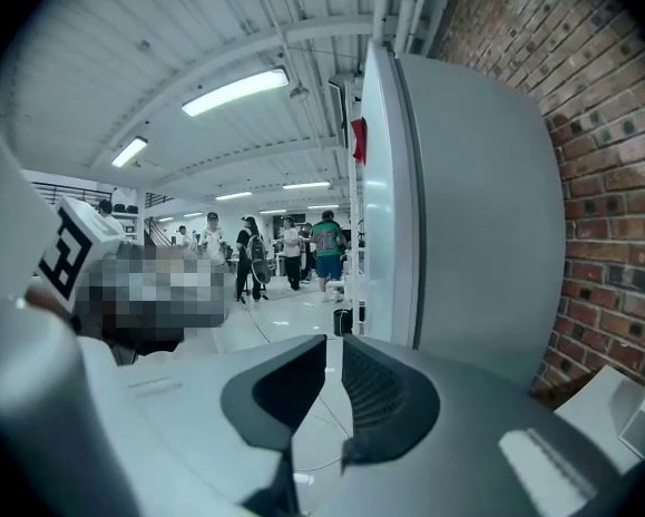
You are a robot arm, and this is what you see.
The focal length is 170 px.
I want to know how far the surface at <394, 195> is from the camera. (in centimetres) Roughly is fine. ~25 cm
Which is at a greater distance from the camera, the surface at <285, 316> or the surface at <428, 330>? the surface at <285, 316>
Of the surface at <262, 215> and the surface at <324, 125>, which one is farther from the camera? the surface at <262, 215>
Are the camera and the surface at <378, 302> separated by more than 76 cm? no
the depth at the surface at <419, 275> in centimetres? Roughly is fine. ~26 cm
